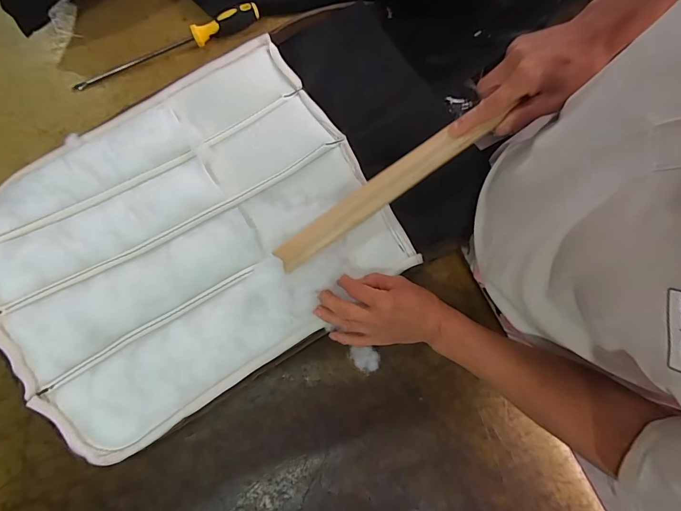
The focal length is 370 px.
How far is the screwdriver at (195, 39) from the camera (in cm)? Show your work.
Edges: (75, 92), (258, 8)
Physical span across the view ~ 30.0 cm
Span in pixels = sqrt((258 - 75)**2 + (92 - 8)**2) = 201 px
Depth = focal length * physical span / span in pixels = 370 * 30.0 / 201 = 55.2 cm
